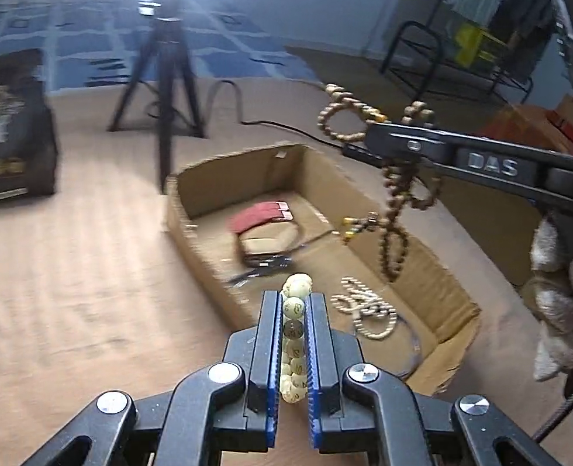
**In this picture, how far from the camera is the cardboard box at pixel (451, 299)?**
Maybe 12.0 inches.

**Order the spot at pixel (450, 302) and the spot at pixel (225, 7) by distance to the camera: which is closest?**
The spot at pixel (450, 302) is the nearer one.

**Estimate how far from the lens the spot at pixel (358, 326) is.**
Close to 12.0 inches.

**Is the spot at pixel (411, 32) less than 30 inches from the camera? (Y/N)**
N

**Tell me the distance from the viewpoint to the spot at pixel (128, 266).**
Somewhere near 11.4 inches.

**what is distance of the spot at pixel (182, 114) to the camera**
18.5 inches.

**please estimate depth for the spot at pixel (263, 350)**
Close to 3.6 inches.

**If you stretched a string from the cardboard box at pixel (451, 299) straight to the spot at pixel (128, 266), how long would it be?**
My estimate is 11.4 inches.

